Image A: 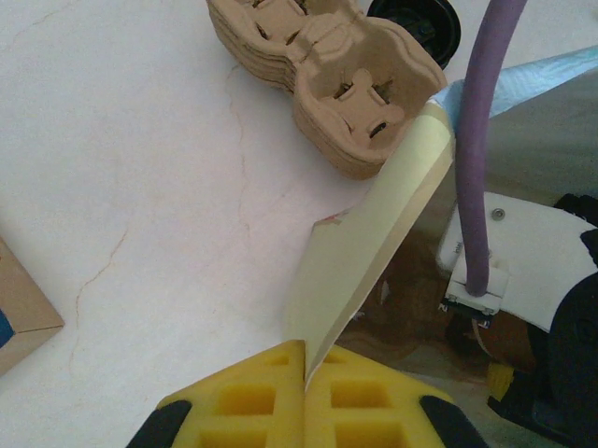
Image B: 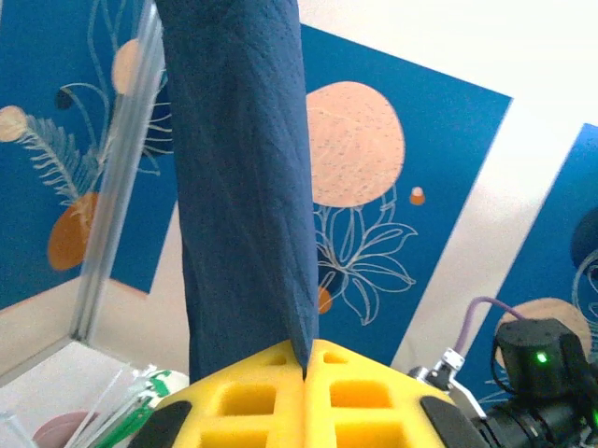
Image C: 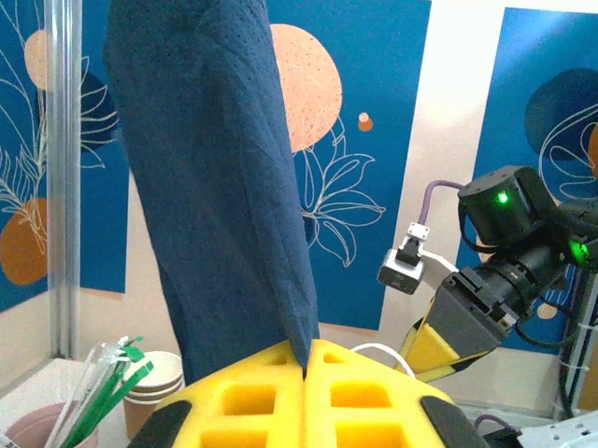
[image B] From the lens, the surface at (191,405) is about 0.06m away.
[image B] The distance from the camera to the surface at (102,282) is 0.80m.
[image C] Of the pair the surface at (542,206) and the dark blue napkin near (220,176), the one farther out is the surface at (542,206).
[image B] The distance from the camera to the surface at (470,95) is 0.64m.
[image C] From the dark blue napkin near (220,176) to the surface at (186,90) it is 0.02m.
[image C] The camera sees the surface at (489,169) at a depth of 0.67m.
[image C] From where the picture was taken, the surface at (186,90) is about 0.09m away.
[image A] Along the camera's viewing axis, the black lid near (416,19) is 0.36m out.
